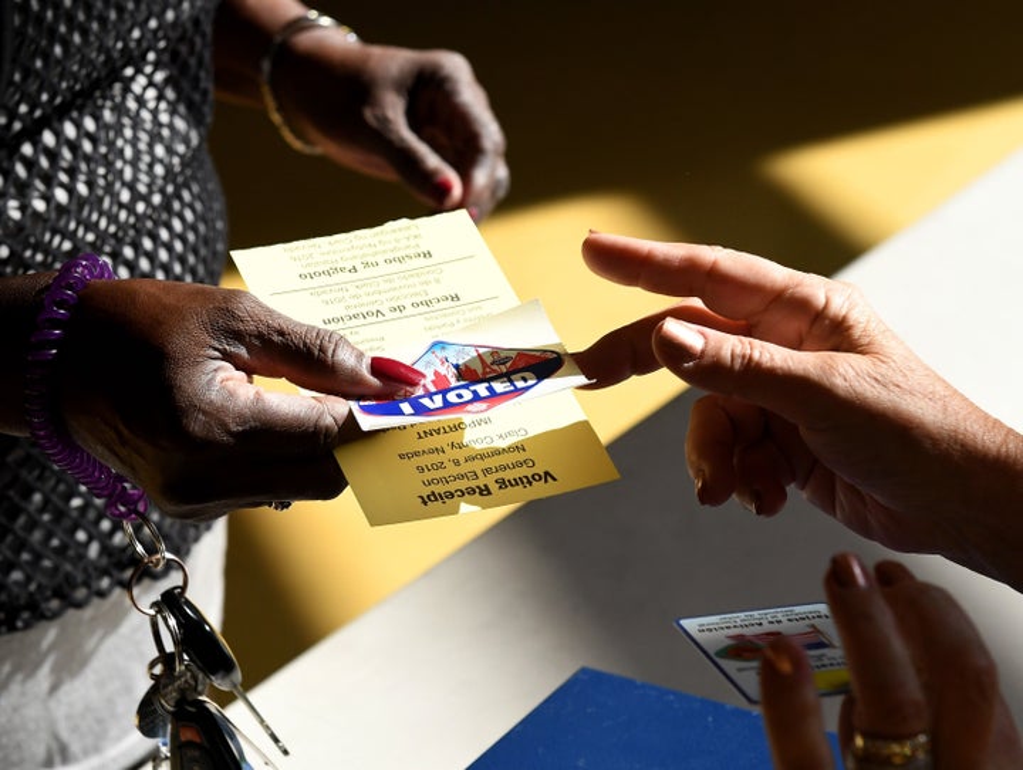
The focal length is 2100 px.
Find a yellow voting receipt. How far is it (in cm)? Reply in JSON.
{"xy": [462, 354], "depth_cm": 71.8}
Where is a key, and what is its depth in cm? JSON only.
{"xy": [210, 654], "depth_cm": 64.6}
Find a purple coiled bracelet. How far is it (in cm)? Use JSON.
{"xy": [44, 397], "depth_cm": 66.4}
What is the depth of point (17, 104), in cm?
77.1
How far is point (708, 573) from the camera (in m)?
0.76
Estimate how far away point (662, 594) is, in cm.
75.7
